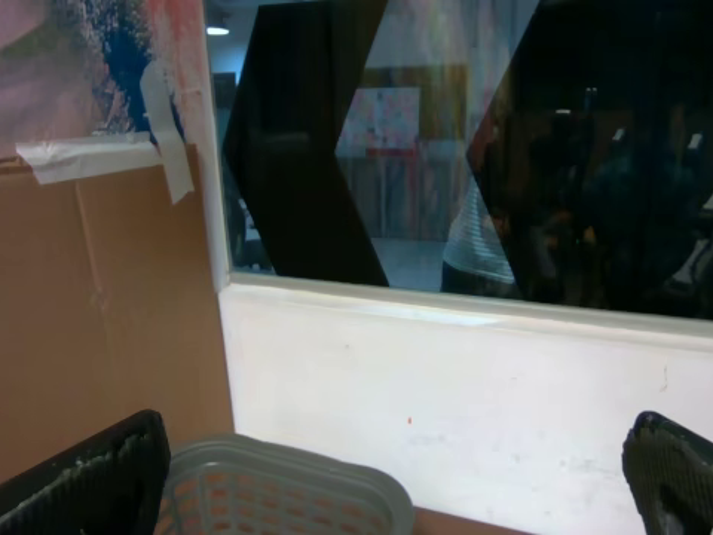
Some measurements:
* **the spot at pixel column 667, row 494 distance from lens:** 77 mm.
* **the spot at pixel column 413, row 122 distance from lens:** 684 mm.
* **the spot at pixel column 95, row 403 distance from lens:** 635 mm.
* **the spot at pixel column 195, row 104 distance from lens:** 756 mm.
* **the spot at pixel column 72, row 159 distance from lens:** 578 mm.
